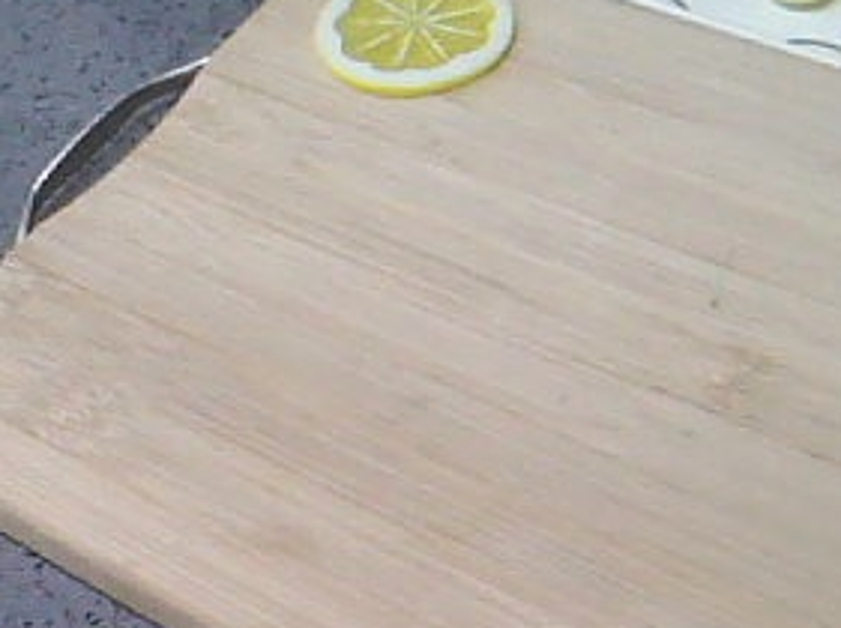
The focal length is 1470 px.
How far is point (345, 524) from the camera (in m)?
0.34
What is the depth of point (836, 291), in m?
0.36
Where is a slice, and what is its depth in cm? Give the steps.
Position in the image: (411, 28)
Edge pixels: (315, 31), (513, 31)
Span in the image = 513 − 315 = 198 px
True span ≈ 5.8 cm
Distance from the camera = focal length × true span ÷ span in the image = 1470 × 5.8 ÷ 198 = 43.1 cm
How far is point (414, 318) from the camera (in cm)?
37.5
